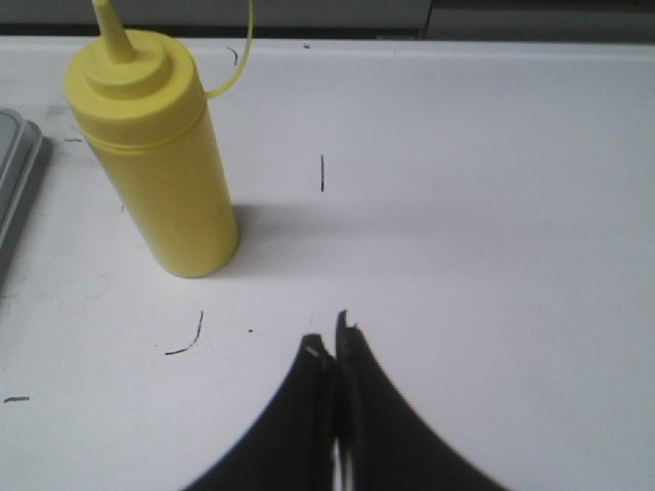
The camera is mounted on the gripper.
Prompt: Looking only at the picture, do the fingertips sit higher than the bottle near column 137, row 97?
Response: No

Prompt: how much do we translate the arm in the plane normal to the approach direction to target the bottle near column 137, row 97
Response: Left by 3.5 inches; up by 1.9 inches

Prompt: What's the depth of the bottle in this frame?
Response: 9.2 inches

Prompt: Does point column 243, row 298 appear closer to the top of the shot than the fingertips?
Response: Yes

